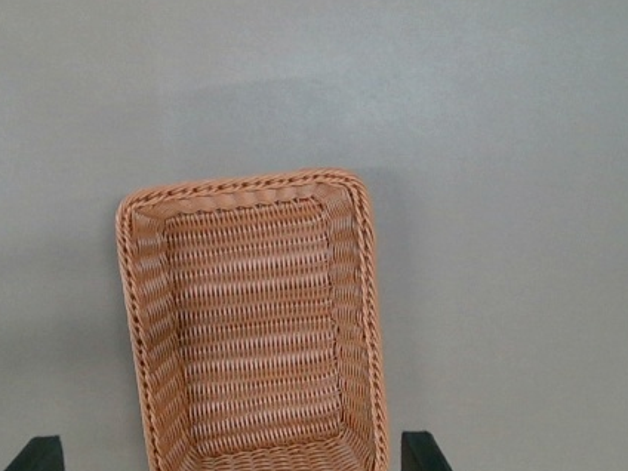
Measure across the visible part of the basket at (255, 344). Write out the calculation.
Real size ≈ 24.2 cm
Edge pixels: (134, 356), (378, 328)
Size in the image = sqrt((378 - 134)^2 + (356 - 328)^2) = 246 px
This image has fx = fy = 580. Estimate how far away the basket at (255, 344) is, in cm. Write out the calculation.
Distance from the camera = focal length * real size / size in the image = 580 * 24.2 / 246 = 57.1 cm
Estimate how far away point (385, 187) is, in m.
0.60
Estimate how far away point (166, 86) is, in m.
0.59
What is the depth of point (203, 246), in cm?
60.5
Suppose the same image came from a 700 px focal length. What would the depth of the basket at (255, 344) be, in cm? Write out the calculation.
Distance from the camera = focal length * real size / size in the image = 700 * 24.2 / 246 = 68.9 cm
